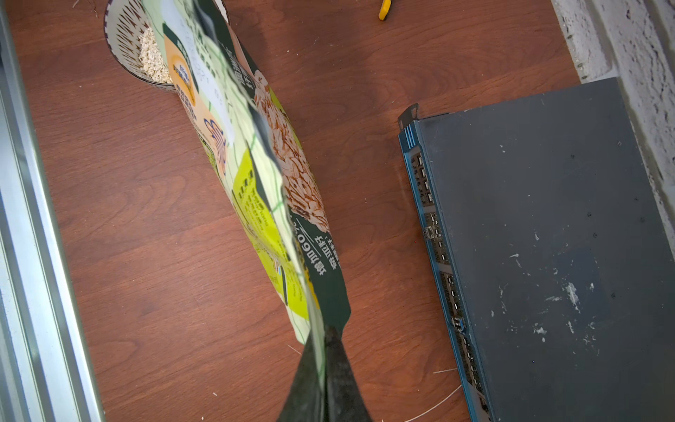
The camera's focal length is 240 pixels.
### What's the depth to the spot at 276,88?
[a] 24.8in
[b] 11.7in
[b] 11.7in

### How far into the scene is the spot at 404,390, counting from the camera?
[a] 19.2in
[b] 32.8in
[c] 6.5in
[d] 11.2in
[d] 11.2in

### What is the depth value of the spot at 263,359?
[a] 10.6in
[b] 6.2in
[a] 10.6in

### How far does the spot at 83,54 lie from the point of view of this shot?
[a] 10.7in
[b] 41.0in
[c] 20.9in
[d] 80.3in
[a] 10.7in

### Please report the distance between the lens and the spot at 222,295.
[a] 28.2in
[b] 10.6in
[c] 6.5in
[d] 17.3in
[b] 10.6in

